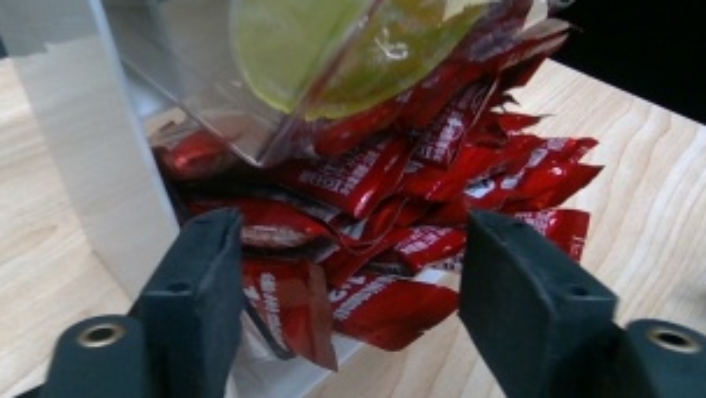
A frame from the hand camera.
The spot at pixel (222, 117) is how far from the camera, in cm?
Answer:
9 cm
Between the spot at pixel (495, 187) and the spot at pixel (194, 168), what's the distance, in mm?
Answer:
88 mm
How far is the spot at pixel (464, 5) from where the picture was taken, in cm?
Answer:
10 cm
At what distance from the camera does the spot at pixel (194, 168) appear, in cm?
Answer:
11 cm
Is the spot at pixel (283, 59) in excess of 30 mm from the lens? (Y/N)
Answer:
Y
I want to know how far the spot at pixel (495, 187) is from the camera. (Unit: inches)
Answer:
6 in
